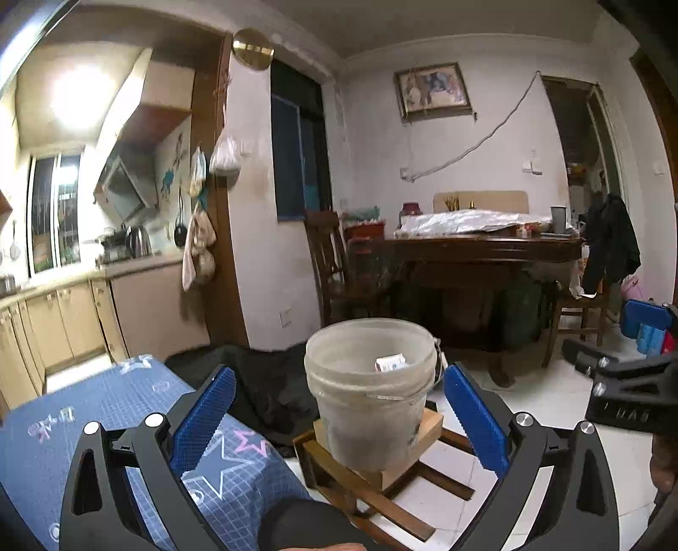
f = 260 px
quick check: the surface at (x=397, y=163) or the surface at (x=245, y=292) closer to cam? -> Closer: the surface at (x=245, y=292)
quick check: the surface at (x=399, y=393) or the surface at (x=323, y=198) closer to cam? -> Closer: the surface at (x=399, y=393)
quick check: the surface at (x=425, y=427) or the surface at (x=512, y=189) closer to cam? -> Closer: the surface at (x=425, y=427)
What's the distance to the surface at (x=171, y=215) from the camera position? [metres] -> Its depth is about 1.38 meters.
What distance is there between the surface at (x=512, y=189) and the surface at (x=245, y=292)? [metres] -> Estimated: 1.92 meters.
